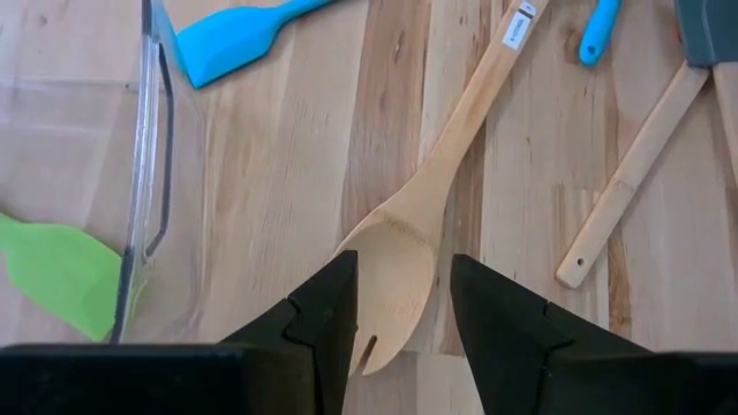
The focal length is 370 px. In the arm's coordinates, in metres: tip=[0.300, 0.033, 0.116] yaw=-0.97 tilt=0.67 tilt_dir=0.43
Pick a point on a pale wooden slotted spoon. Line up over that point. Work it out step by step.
Pale wooden slotted spoon: at (432, 209)
Going straight down, the gripper lands at: (365, 303)
Error right in the picture ≈ 0.040 m
Error up in the picture ≈ 0.055 m
Picture right, in the arm's axes = (cos(yaw), sin(yaw)) = (cos(-0.97), sin(-0.97)) = (0.565, -0.825)
Picture up, in the arm's axes = (-sin(yaw), cos(yaw)) = (0.825, 0.565)
Move = error right · picture right + error up · picture up = 0.040 · (0.565, -0.825) + 0.055 · (0.825, 0.565) = (0.068, -0.002) m
Goal = tip + move = (0.300, 0.033) + (0.068, -0.002) = (0.368, 0.031) m
Distance to move = √(0.068² + (-0.002)²) = 0.068 m
Already lined up (within 0.02 m)? 0.068 ≥ 0.02, so no
